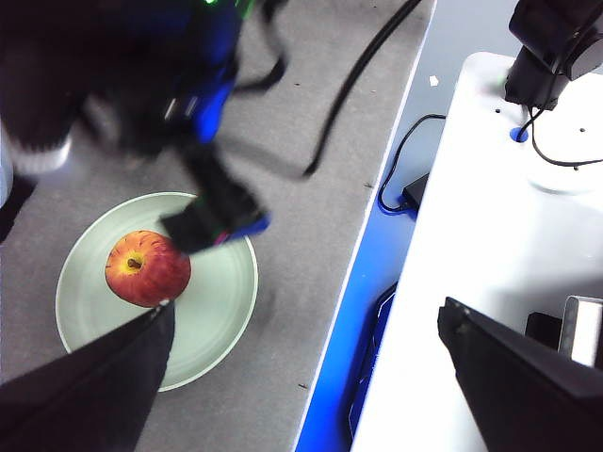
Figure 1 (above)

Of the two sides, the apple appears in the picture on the left.
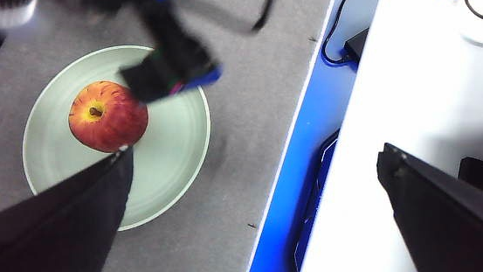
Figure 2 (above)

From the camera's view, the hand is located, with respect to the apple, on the right.
